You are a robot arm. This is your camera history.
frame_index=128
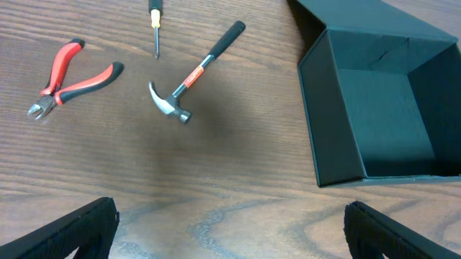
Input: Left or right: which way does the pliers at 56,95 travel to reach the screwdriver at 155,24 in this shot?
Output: right
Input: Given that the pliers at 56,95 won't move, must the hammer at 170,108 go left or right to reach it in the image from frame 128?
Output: left
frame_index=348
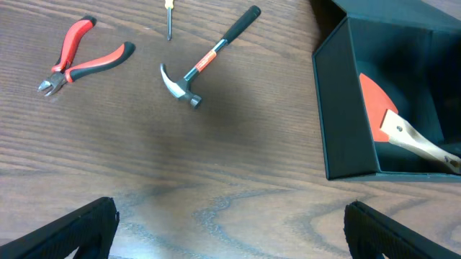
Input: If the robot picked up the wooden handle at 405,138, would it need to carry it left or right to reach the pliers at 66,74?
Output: left
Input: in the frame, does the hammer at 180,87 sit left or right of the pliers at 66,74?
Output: right
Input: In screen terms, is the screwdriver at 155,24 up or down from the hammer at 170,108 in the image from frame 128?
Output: up
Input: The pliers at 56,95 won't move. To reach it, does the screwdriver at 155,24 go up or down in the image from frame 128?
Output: down
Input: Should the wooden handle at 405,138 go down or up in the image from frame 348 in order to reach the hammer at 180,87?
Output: up
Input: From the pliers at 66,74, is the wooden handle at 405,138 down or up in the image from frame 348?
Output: down
